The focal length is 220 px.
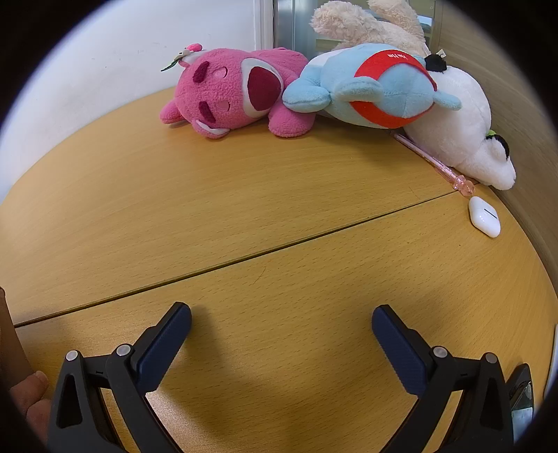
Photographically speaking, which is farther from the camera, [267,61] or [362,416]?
[267,61]

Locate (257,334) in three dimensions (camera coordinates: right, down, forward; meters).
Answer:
(-0.012, 0.050, 0.105)

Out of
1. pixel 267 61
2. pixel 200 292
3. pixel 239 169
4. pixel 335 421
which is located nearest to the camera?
pixel 335 421

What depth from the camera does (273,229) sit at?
0.487 feet

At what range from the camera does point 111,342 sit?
9.4 cm

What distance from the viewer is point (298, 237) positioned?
0.144 meters

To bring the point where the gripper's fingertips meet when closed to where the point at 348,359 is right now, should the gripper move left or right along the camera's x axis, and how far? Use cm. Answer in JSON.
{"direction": "right", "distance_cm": 3.5}

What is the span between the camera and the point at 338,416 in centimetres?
7.8

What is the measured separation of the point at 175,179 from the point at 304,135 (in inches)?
6.15

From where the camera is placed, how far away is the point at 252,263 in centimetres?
13.2

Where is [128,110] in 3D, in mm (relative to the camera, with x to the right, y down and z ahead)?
(-434, -369, 412)

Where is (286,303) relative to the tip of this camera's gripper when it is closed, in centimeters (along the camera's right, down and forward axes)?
(0.2, -0.1, -1.3)

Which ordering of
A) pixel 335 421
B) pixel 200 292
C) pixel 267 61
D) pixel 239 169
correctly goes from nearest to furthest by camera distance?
pixel 335 421 → pixel 200 292 → pixel 239 169 → pixel 267 61

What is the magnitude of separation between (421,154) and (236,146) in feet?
0.762

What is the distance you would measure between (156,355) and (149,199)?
0.152 meters

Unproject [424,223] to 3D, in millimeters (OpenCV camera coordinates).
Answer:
(122, -14, 153)

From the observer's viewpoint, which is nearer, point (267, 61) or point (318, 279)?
point (318, 279)

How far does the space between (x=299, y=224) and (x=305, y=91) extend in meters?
0.145

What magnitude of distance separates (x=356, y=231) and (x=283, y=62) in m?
0.299

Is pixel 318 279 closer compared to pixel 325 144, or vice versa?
pixel 318 279

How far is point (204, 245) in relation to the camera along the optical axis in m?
0.141

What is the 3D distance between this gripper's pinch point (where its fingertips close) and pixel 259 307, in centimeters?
1.9

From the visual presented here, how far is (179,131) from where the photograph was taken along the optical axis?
261mm

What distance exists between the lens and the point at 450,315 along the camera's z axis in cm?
10.5

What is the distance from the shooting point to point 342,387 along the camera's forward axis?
0.088m

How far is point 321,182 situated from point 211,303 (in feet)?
0.430

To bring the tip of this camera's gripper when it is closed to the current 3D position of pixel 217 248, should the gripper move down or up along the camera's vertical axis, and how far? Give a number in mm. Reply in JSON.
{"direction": "up", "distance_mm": 31}
